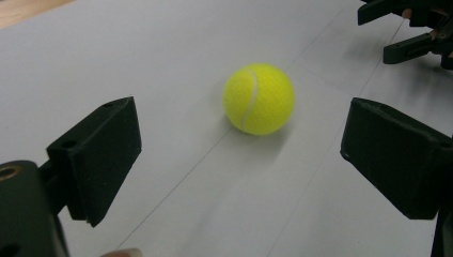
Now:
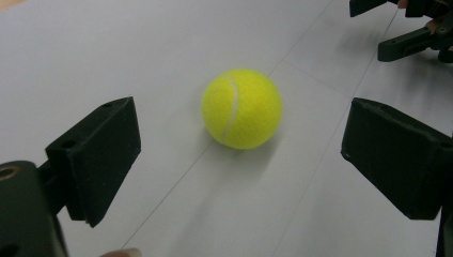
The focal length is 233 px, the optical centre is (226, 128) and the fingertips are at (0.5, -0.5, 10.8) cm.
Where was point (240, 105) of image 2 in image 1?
[259, 92]
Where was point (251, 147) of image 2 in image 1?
[266, 133]
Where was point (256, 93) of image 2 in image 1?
[273, 83]
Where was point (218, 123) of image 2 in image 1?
[238, 108]
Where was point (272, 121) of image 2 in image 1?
[287, 108]
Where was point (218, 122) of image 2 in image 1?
[238, 107]
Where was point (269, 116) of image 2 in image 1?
[284, 103]
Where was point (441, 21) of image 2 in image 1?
[441, 30]
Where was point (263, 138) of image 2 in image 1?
[277, 124]
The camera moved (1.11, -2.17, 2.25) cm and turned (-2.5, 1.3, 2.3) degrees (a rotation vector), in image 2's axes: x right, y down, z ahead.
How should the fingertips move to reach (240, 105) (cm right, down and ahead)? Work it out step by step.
Same point in image 1: (259, 92)
Lens distortion: small
Without the rotation = (259, 92) rotated by (2.5, -1.3, -2.3) degrees = (252, 80)
Parallax in y = 80 - 105 = -25 px
Pixels from centre = 80 - 128 = -48 px
Depth = (focal length * move down - pixels from centre * move ahead) / parallax = (233 * (-2.17) - (-48) * 2.25) / (-25) = (-505.61 - (-108)) / (-25) = -397.61 / (-25) = 15.9 cm
Right of the camera = (x - centre x) * depth / focal length = (240 - 226) * 15.9 / 233 = 1.0 cm
Down from the camera = (y - centre y) * depth / focal length = (105 - 128) * 15.9 / 233 = -1.6 cm
From the fingertips = (right, down, depth) - fingertips = (1.0, -1.6, 15.9) - (0.5, -0.5, 10.8) = (0.5, -1.1, 5.1) cm
Is that point where the fingertips would close? no
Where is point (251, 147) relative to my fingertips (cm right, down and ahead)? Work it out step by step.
Same point in image 1: (266, 133)
Lens distortion: small
Without the rotation = (266, 133) rotated by (2.5, -1.3, -2.3) degrees = (261, 121)
Parallax in y = 121 - 147 = -26 px
Pixels from centre = 121 - 128 = -7 px
Depth = (focal length * move down - pixels from centre * move ahead) / parallax = (233 * (-2.17) - (-7) * 2.25) / (-26) = (-505.61 - (-15.75)) / (-26) = -489.86 / (-26) = 18.8 cm
Right of the camera = (x - centre x) * depth / focal length = (251 - 226) * 18.8 / 233 = 2.0 cm
Down from the camera = (y - centre y) * depth / focal length = (147 - 128) * 18.8 / 233 = 1.5 cm
From the fingertips = (right, down, depth) - fingertips = (2.0, 1.5, 18.8) - (0.5, -0.5, 10.8) = (1.5, 2.0, 8.0) cm
Is that point where the fingertips would close? no
